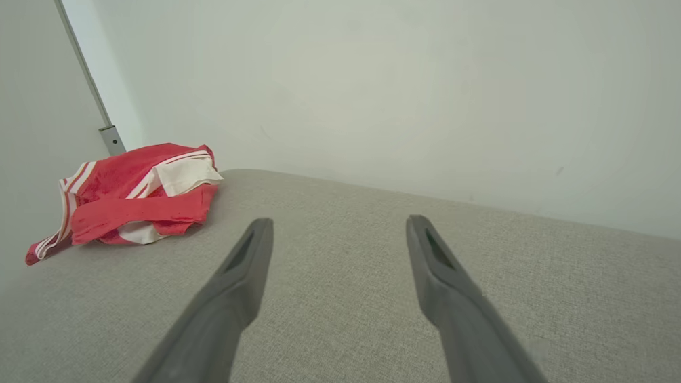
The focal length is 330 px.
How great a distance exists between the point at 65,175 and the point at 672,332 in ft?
3.931

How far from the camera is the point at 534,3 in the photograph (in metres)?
0.409

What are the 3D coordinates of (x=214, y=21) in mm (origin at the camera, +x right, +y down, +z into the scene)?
(-260, -352, 721)

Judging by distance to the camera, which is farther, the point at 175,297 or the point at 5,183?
the point at 5,183

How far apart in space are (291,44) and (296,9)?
0.190 ft

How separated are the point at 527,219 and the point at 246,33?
0.616 metres

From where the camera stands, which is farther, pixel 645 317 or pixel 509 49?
pixel 509 49

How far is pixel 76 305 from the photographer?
1.049 ft

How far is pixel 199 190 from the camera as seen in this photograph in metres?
0.443

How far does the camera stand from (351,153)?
2.123ft

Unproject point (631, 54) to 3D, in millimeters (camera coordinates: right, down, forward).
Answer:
(336, -159, 371)

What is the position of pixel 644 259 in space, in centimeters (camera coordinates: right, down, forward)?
(25.5, 5.7, 25.8)

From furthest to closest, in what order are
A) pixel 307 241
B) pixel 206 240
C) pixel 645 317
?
pixel 206 240 > pixel 307 241 > pixel 645 317

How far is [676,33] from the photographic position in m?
0.343

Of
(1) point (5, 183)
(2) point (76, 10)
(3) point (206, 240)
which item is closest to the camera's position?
(3) point (206, 240)

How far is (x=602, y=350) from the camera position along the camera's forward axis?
0.188 m

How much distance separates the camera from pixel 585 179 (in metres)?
0.440

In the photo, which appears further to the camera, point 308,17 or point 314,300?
point 308,17

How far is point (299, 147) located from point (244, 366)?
1.774 feet

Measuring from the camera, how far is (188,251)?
0.364 m

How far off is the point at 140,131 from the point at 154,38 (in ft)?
1.078

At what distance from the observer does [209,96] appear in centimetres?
81.7

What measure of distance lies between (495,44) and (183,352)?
1.664ft
